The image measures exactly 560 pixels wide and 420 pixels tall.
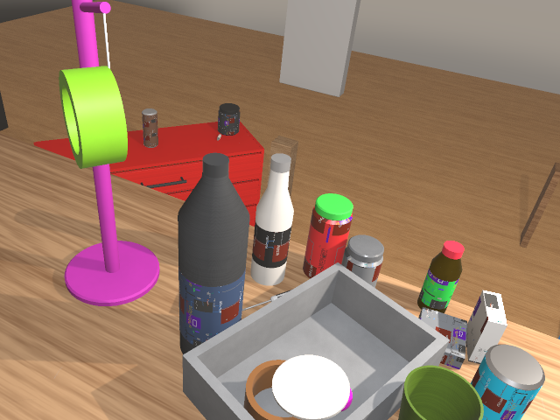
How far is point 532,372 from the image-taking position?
60.5cm

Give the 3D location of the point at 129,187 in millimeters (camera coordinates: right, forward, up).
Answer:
(-325, 1056, 48)

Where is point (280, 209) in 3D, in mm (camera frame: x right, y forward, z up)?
(0, 772, 1)

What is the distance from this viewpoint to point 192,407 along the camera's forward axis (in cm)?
64.7

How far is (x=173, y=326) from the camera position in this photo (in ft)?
2.474

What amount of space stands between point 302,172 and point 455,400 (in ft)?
7.821

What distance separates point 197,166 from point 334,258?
40.80 inches

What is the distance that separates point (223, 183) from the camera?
0.567 meters

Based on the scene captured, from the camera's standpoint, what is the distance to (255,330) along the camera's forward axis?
2.287 feet

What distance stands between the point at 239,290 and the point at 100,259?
1.053ft

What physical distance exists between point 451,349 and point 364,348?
12.3cm

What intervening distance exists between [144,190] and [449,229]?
6.423ft

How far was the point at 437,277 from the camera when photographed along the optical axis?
0.800 m

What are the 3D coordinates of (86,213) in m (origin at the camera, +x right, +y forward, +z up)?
(-0.384, 0.966, -0.006)

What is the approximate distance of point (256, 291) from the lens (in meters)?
0.837

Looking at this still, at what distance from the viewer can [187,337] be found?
0.680 metres

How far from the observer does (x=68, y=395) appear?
63.8cm

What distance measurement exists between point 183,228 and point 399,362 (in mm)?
387
